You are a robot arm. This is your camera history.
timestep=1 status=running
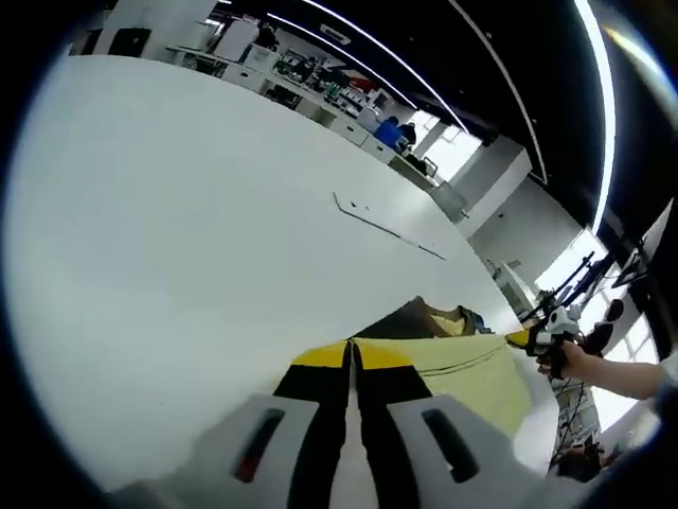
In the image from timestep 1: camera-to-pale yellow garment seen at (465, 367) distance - 19.6cm
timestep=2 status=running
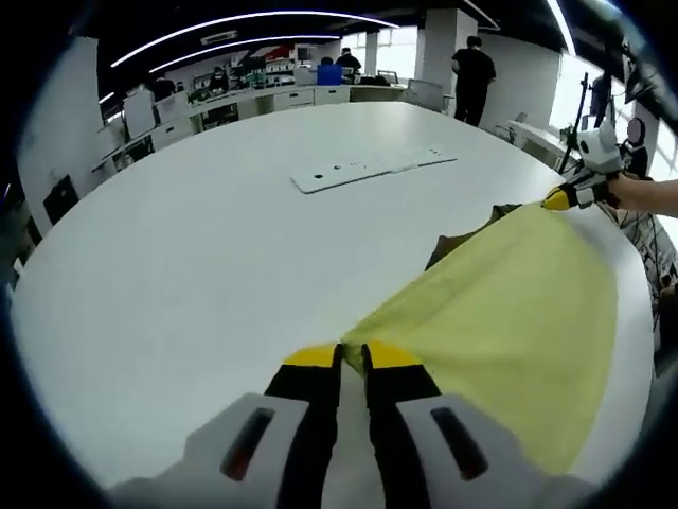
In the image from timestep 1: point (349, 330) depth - 16.9cm
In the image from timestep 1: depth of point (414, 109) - 616.8cm
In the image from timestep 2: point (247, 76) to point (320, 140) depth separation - 324.0cm
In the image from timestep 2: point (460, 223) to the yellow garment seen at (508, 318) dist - 12.1cm
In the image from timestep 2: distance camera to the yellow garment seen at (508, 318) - 12.8cm
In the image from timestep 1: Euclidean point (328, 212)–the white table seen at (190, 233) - 18.4cm
